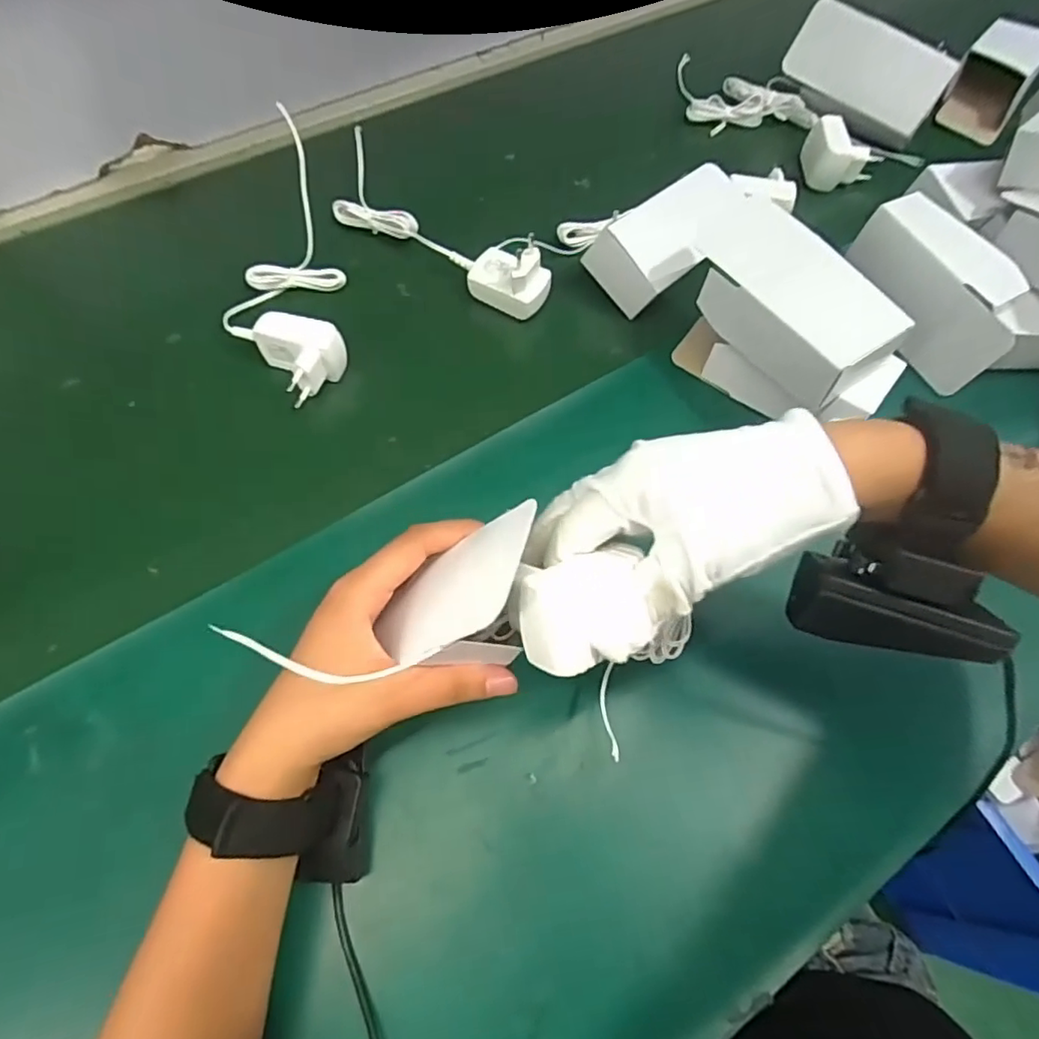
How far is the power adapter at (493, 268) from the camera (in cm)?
49.7
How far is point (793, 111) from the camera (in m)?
0.57
